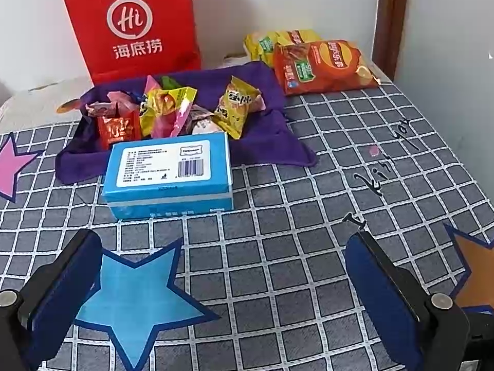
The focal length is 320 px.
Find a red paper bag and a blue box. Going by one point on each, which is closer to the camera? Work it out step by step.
Red paper bag: at (130, 16), depth ≈ 51.5 cm
Blue box: at (169, 173), depth ≈ 36.6 cm
Depths: 36.6 < 51.5
Closer: blue box
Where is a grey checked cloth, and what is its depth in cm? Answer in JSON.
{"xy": [295, 233], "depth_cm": 35.6}
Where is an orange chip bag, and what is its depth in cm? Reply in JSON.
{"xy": [321, 66], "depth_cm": 54.3}
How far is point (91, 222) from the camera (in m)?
0.386
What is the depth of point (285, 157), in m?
0.433
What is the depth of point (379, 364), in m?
0.227
